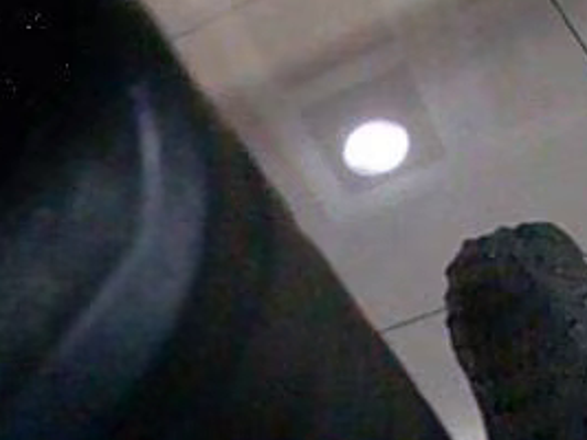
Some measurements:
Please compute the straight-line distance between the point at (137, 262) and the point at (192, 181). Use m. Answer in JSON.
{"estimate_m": 0.009}
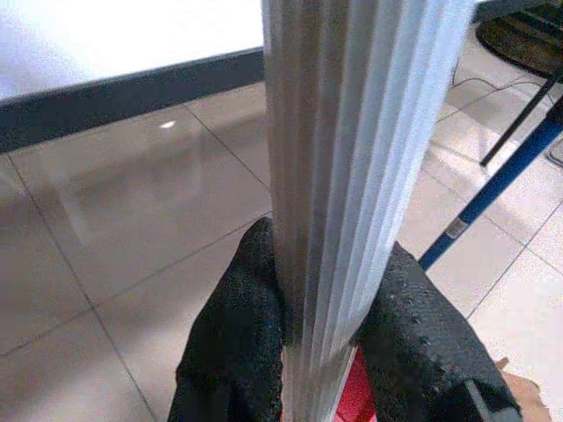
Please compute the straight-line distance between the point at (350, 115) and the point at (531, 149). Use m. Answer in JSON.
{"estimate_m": 0.380}
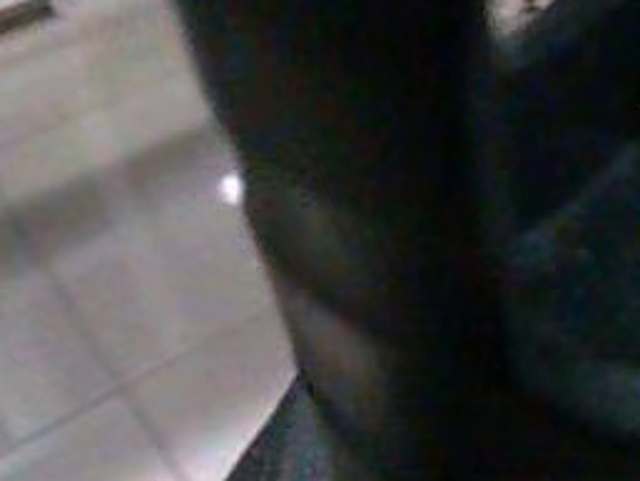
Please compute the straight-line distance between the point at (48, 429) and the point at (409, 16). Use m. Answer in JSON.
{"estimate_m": 1.018}
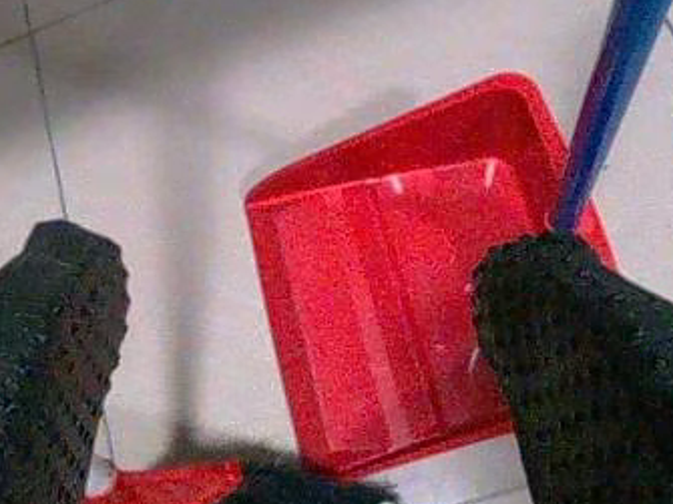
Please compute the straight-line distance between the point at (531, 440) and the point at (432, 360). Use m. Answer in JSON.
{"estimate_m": 0.557}
